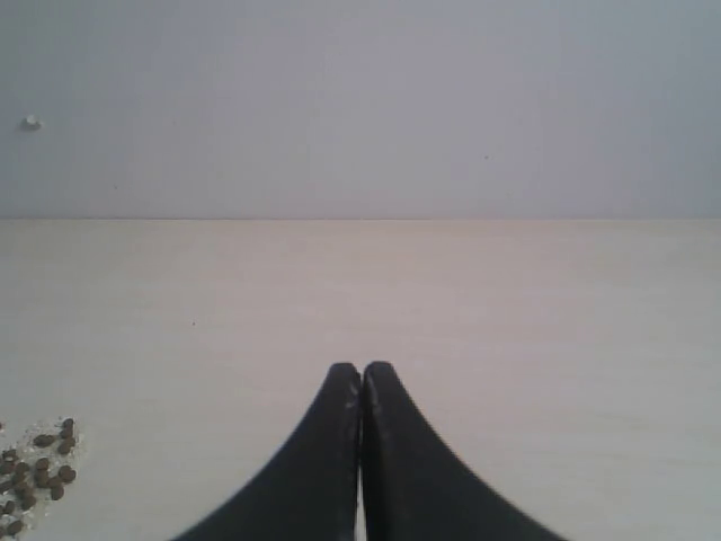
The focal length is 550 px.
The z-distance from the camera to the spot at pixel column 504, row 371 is 439 millimeters.
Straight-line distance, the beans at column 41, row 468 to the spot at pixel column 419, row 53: 510 millimeters.
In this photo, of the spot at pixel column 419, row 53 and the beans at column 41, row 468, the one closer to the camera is the beans at column 41, row 468.
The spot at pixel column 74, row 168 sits 707 millimeters from the camera.
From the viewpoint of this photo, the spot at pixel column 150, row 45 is 629 millimeters away.
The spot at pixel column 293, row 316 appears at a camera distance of 513 millimeters.
